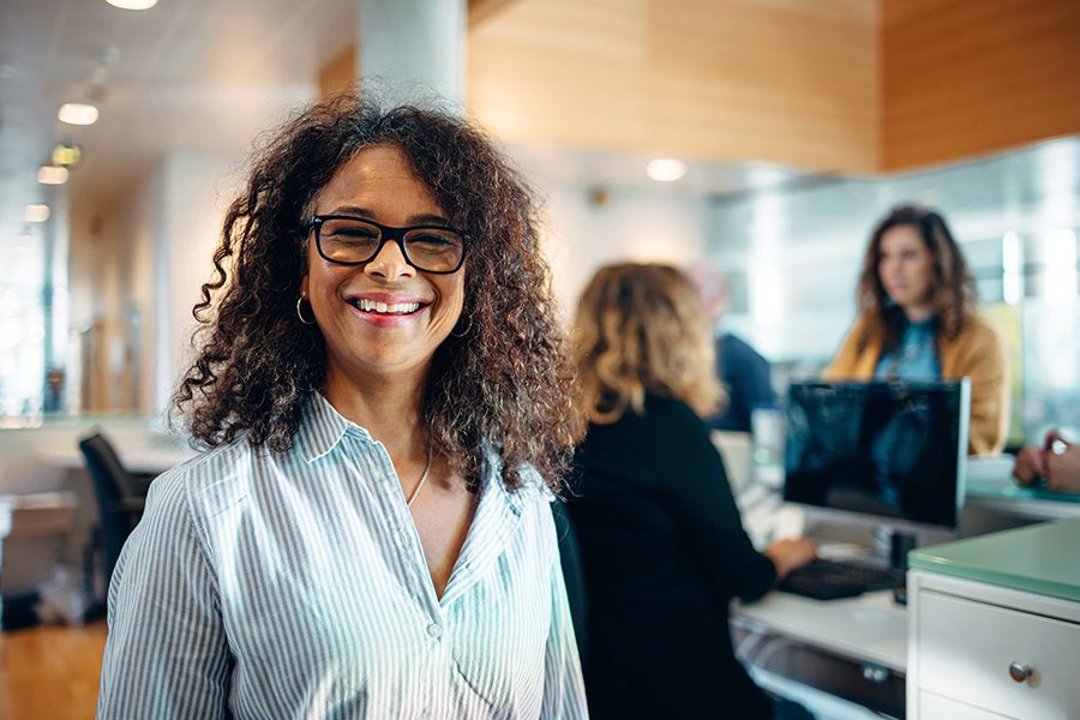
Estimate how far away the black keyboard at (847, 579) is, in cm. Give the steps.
Endpoints: (786, 576), (901, 585)
True span ≈ 25.9 cm
Span in the image = sqrt((901 - 786)^2 + (585 - 576)^2) = 115 px
Focal length ≈ 940 px
Depth = focal length * true span / span in the image = 940 * 25.9 / 115 = 211.7 cm
